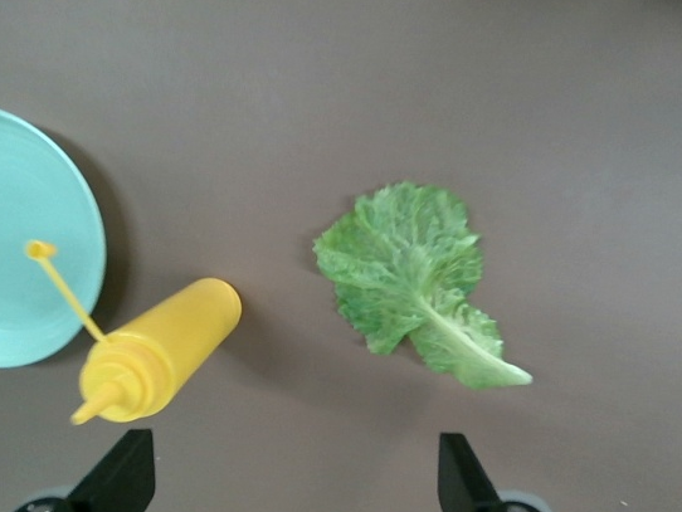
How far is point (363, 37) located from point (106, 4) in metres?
0.188

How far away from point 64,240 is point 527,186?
350mm

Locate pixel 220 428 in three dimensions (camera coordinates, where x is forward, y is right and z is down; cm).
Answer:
(39.5, -9.9, 14.2)

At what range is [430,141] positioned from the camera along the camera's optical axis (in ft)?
1.149

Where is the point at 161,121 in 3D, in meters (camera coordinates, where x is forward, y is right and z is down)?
(0.360, -0.133, -0.100)

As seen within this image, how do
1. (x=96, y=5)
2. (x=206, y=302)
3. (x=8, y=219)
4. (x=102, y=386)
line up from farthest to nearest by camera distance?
(x=8, y=219) > (x=96, y=5) > (x=206, y=302) > (x=102, y=386)

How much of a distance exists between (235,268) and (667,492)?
14.92 inches

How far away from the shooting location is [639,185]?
0.346 metres

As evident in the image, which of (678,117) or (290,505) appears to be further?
(290,505)

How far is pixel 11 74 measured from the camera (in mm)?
363

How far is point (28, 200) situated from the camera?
0.370 meters

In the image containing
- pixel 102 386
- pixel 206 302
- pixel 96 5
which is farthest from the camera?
pixel 96 5

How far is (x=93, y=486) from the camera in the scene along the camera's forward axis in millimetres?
114

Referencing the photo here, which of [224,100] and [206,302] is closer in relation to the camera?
[206,302]

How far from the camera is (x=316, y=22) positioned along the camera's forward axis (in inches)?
13.51

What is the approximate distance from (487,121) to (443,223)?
78mm

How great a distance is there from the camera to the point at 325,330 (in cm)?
37.7

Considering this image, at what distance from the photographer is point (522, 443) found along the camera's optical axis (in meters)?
0.380

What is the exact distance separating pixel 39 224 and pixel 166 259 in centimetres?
10.3

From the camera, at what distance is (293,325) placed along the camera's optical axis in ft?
1.240

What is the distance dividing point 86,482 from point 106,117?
315 millimetres

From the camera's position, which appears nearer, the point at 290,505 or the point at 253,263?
the point at 253,263

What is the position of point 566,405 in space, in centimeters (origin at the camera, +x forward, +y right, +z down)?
(37.3, 17.4, 11.5)
